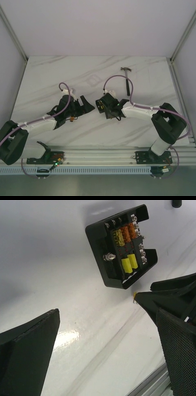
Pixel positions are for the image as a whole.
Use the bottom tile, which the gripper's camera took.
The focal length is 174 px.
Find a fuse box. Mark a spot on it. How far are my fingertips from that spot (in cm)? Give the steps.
Where the fingertips would meet: at (100, 311), depth ≈ 15.0 cm
Fuse box: at (122, 247), depth ≈ 21.6 cm
Ahead = object depth - fingertip depth = 21.6 - 15.0 = 6.6 cm
Right of the fingertips ≈ 2.4 cm
Down from the fingertips ≈ -7.1 cm
Distance = sqrt(ahead^2 + right^2 + down^2) = sqrt(6.6^2 + 2.4^2 + (-7.1)^2) = 10.0 cm
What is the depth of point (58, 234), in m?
0.18
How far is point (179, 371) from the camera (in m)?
0.10
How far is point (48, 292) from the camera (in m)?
0.18
